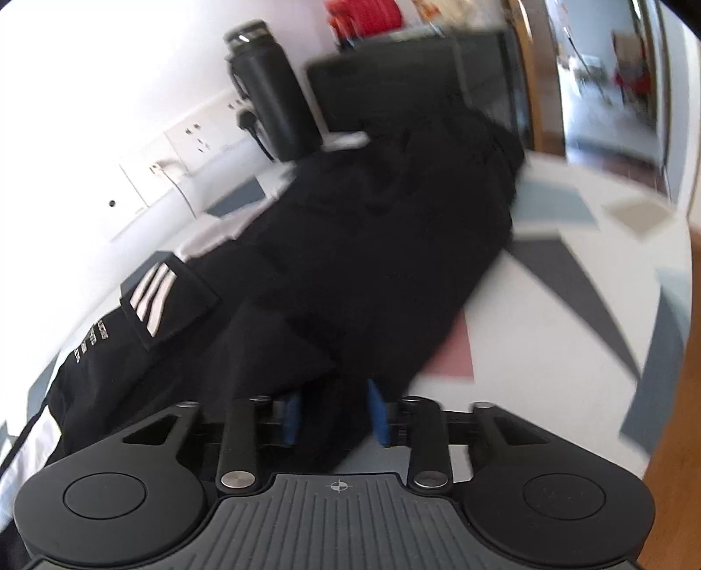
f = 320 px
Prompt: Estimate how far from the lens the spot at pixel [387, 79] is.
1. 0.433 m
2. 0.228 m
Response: 1.

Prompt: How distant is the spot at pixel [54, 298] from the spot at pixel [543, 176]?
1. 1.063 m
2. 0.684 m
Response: 2.

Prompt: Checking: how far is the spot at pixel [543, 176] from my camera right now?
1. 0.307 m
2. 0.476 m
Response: 1.

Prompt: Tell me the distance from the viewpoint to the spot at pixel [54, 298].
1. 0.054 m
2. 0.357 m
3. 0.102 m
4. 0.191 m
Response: 2.

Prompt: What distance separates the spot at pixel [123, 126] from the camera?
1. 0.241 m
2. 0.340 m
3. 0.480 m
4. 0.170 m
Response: 2.

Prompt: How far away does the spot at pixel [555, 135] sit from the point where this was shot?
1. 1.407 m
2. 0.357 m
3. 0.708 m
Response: 1.

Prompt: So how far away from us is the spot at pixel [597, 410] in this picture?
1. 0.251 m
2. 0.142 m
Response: 2.

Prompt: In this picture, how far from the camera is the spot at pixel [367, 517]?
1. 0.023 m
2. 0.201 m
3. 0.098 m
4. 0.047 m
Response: 4.

